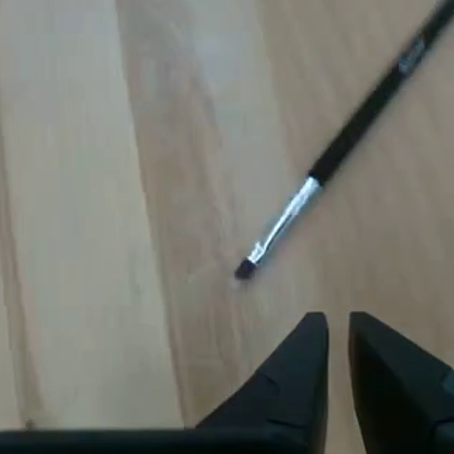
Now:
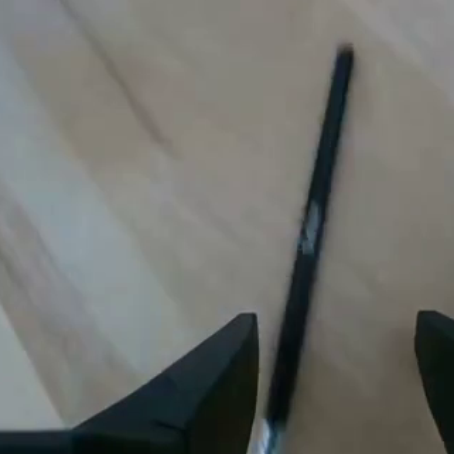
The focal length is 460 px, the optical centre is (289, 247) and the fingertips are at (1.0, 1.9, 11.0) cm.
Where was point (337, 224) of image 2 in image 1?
[433, 70]
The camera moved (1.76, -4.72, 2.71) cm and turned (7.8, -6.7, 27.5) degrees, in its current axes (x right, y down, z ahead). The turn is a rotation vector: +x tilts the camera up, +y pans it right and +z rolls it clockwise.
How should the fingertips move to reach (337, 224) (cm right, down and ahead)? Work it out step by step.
In image 1: (433, 70)
Lens distortion: small
With the camera's turn undone = (433, 70) rotated by (-7.8, 6.7, -27.5) degrees = (400, 75)
Disparity in y = 75 - 224 = -149 px
Pixels from centre = 75 - 247 = -172 px
Depth = (focal length * move down - pixels from centre * move ahead) / disparity = (460 * (-4.72) - (-172) * 2.71) / (-149) = (-2171.2 - (-466.12)) / (-149) = -1705.08 / (-149) = 11.4 cm
Right of the camera = (x - centre x) * depth / focal length = (337 - 289) * 11.4 / 460 = 1.2 cm
Down from the camera = (y - centre y) * depth / focal length = (224 - 247) * 11.4 / 460 = -0.6 cm
From the fingertips = (right, down, depth) - fingertips = (1.2, -0.6, 11.4) - (1.0, 1.9, 11.0) = (0.2, -2.5, 0.4) cm
Is that point where the fingertips would close? no
